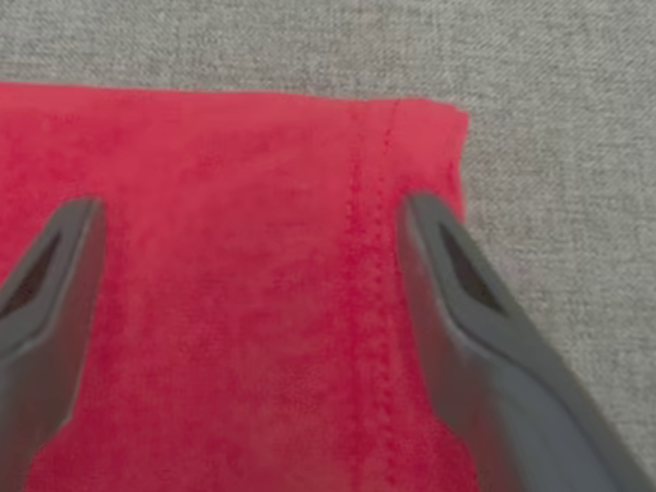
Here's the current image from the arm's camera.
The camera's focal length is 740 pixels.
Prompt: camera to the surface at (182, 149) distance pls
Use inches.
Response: Roughly 5.0 inches.

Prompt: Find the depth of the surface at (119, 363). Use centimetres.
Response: Close to 11.6 centimetres.

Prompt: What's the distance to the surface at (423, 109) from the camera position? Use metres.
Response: About 0.135 metres from the camera.

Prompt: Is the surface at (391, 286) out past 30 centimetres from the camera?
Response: No.

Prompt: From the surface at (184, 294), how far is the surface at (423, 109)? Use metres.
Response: Approximately 0.055 metres.

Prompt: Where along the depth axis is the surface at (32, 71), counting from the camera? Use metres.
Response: The surface at (32, 71) sits about 0.133 metres away.

